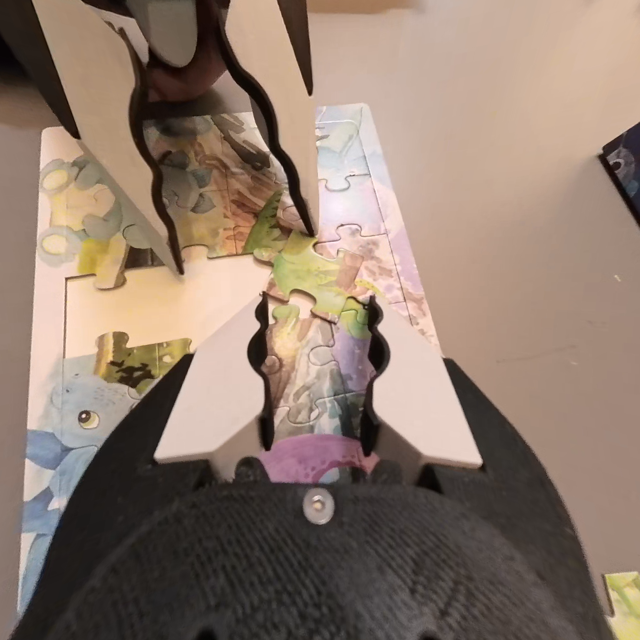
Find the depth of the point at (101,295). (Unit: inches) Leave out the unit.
5.9
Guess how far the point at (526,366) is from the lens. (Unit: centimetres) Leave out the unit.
15.7
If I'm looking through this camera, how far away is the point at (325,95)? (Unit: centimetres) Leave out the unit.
19.6
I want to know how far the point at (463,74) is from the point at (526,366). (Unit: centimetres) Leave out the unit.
22.7
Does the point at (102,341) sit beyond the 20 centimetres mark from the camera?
no
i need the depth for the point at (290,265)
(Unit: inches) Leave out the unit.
6.4
